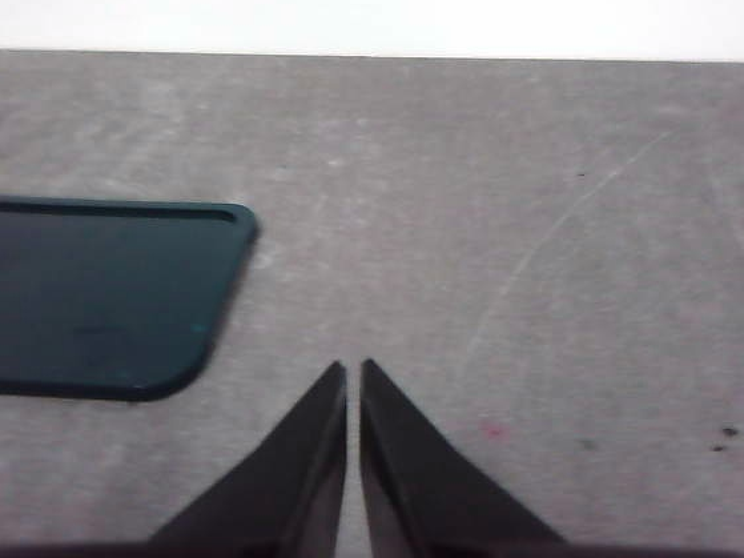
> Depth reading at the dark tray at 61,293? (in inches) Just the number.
13.0
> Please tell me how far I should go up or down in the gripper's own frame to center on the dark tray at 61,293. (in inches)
down: 3.0
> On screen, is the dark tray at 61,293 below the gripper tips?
no
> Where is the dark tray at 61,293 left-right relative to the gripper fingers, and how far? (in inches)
left: 6.3
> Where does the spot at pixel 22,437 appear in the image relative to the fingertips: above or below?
below
